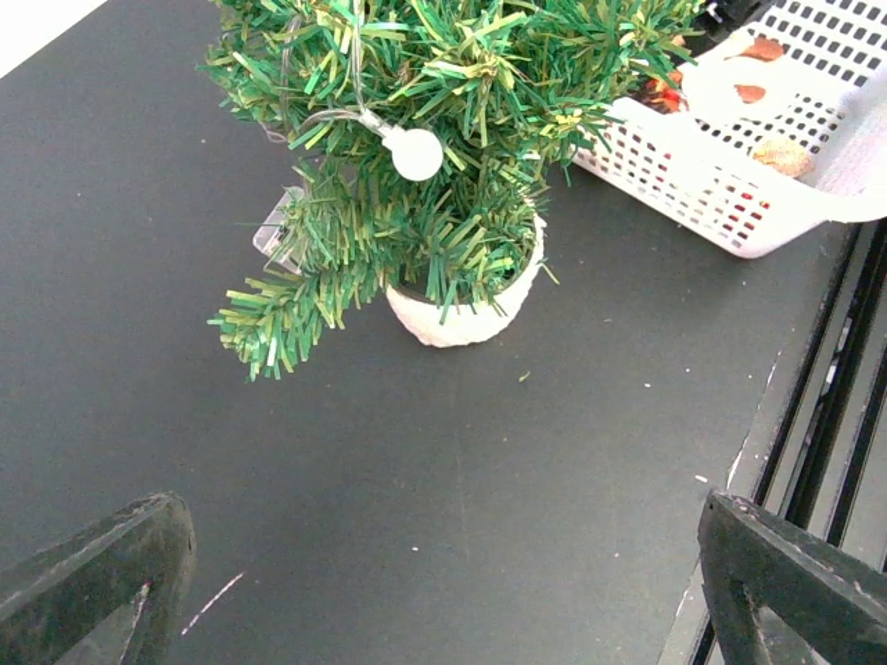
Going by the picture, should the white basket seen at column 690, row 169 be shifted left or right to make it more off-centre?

Right

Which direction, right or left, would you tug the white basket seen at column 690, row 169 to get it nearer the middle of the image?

Left

